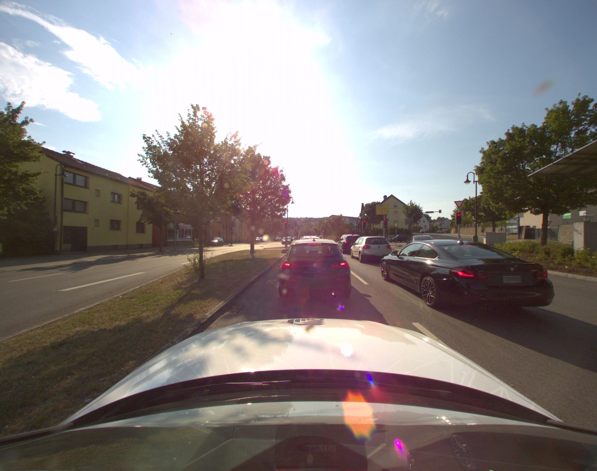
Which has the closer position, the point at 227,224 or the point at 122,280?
the point at 122,280

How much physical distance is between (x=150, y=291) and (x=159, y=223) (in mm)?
19810

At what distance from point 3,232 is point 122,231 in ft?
29.3

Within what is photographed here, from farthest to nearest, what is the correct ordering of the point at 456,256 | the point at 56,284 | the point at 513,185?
the point at 513,185
the point at 56,284
the point at 456,256

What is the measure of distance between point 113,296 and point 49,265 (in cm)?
1162

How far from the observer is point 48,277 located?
8.89 metres

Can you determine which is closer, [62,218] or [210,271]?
[210,271]

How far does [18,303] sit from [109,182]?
2178 centimetres

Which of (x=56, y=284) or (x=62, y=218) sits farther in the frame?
(x=62, y=218)

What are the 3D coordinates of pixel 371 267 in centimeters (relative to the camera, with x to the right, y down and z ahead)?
(325, 155, 1052)

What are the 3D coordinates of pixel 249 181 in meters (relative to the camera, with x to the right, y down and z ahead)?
(-1.82, -1.80, 7.70)

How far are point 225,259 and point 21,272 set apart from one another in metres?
8.96

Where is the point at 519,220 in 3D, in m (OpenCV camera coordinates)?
(35.06, -2.24, 36.03)

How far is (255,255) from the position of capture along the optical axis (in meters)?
16.6

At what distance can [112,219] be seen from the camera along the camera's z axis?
73.4 ft

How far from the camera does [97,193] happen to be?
2080 centimetres

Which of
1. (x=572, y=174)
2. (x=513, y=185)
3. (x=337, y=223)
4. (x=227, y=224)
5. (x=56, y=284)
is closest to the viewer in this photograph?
(x=56, y=284)

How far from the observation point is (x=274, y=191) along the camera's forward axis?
15.7 metres

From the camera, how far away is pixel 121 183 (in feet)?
76.8

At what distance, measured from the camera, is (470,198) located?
80.9ft

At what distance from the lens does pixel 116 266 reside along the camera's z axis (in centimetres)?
1186

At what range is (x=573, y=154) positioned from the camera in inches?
346

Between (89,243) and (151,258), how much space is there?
28.1 feet
